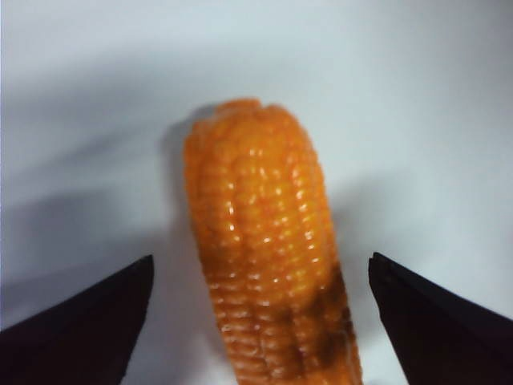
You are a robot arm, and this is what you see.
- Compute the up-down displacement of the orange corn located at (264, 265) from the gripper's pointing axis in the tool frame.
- 8 mm up.
